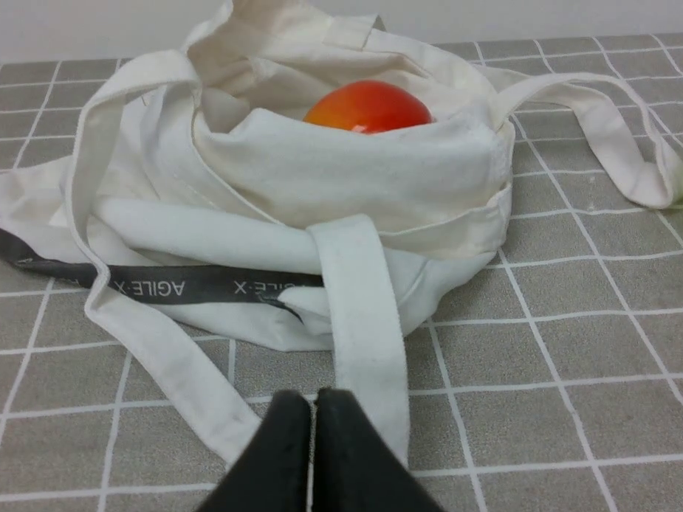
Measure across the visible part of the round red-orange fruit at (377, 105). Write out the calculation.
Actual span ≈ 5.8 cm
Endpoints: (305, 116), (418, 99)
Span in pixels = √((418 − 305)² + (116 − 99)²) = 114 px
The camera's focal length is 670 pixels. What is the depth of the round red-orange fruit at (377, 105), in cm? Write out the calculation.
Depth = focal length × actual span / span in pixels = 670 × 5.8 / 114 = 34.1 cm
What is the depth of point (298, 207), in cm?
30.7
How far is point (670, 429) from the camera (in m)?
0.273
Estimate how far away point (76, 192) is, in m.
0.303
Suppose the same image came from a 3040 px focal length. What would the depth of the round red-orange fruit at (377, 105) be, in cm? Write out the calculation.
Depth = focal length × actual span / span in pixels = 3040 × 5.8 / 114 = 154.7 cm
